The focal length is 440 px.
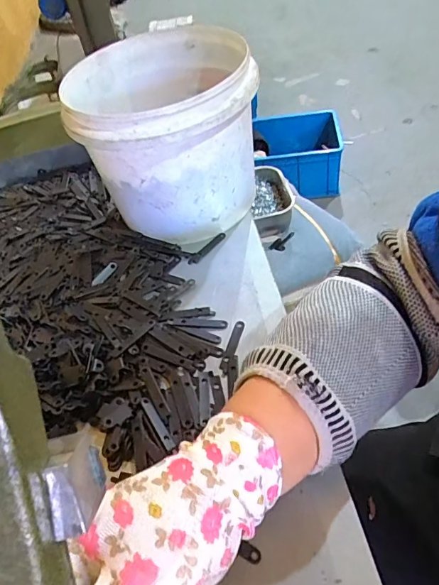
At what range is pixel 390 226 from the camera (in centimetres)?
164.5

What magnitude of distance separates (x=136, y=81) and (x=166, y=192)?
16.7cm

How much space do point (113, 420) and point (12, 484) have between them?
0.246 meters

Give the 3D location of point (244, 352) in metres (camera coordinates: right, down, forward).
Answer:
(0.021, 0.051, 0.375)

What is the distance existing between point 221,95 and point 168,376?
24.1 centimetres

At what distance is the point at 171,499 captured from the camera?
0.667ft

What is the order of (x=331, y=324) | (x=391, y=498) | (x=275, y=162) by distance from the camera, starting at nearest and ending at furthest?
(x=331, y=324)
(x=391, y=498)
(x=275, y=162)

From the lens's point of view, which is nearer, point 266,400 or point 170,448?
point 266,400

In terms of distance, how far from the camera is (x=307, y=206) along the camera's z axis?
0.881m

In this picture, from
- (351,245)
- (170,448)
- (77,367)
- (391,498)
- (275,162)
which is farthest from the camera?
(275,162)

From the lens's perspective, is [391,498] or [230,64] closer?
[391,498]

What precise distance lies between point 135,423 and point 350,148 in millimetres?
1848

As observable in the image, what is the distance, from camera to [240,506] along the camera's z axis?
0.215 metres

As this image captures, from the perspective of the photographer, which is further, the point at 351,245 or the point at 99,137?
the point at 351,245

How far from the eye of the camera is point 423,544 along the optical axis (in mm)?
400

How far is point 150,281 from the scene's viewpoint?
1.474ft

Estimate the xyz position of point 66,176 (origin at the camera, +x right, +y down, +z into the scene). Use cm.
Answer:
(-20.1, -15.3, 58.2)

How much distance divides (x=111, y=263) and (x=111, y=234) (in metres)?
0.048

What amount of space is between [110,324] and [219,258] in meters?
0.130

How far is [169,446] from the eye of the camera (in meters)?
0.325

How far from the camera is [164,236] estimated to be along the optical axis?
480 mm

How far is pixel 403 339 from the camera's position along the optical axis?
0.954 feet

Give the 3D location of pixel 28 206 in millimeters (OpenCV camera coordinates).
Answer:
(-237, -106, 547)
